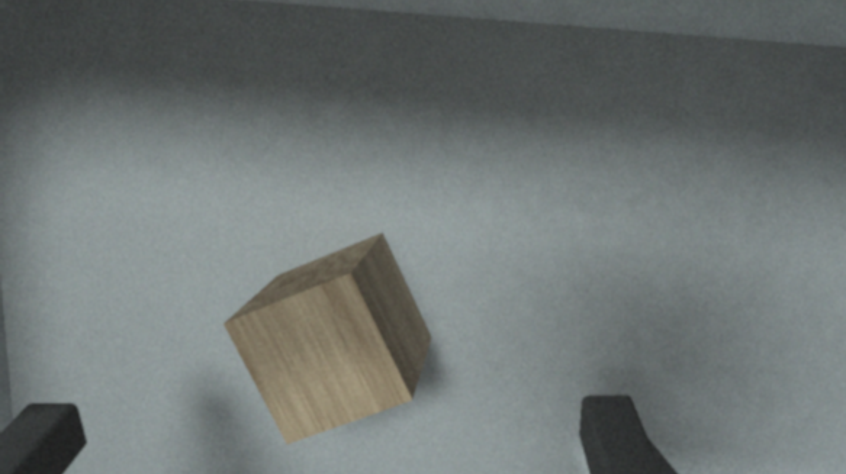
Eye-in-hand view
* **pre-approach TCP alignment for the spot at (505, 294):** right: 3 cm, then up: 0 cm
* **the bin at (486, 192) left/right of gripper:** right
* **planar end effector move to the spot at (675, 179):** right: 7 cm, then up: 3 cm
